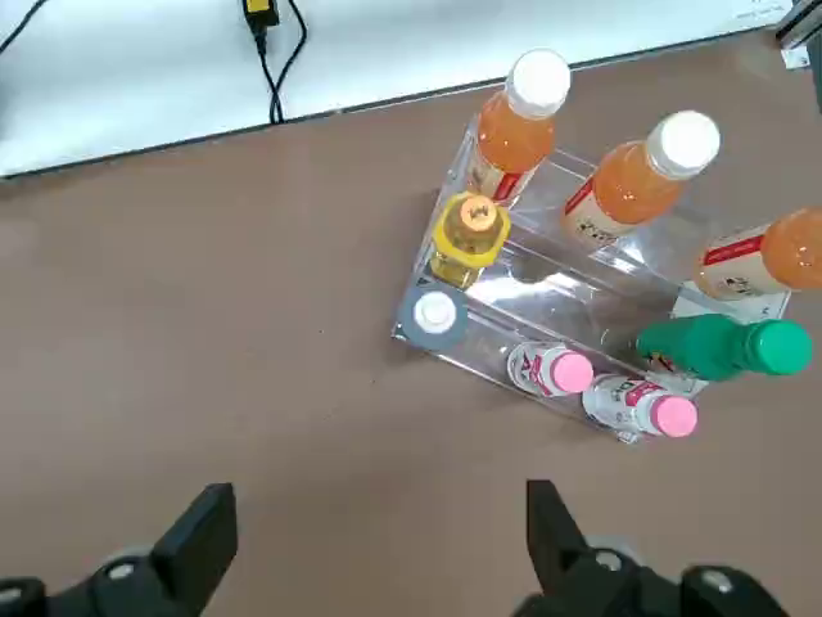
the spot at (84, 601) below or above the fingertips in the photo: Below.
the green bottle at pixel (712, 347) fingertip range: 0.41 m.
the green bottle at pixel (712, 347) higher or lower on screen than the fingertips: Higher.
